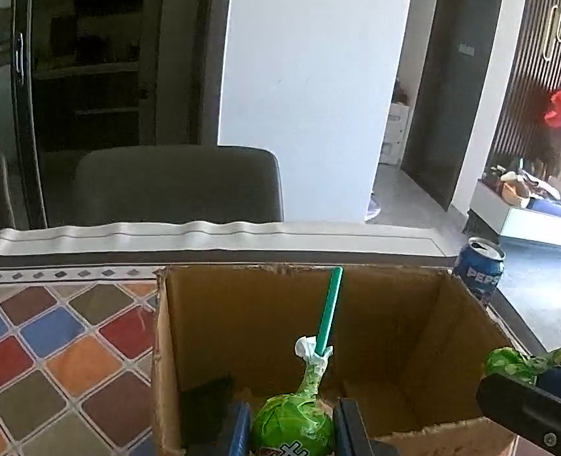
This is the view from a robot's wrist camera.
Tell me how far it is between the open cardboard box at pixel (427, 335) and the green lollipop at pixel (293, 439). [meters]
0.27
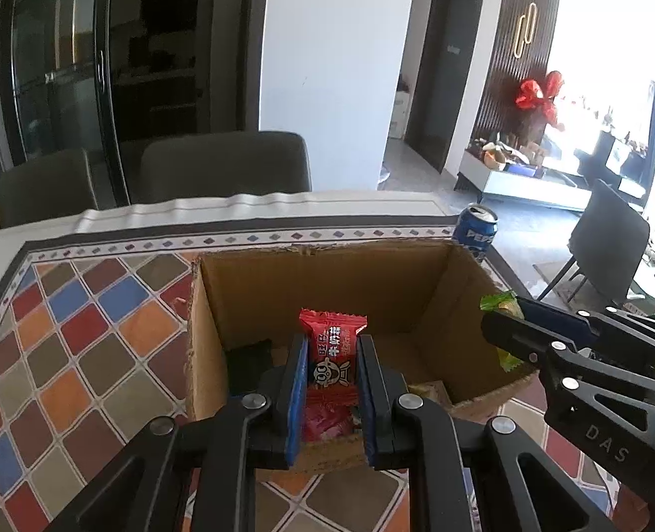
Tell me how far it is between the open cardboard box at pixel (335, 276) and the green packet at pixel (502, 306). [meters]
0.15
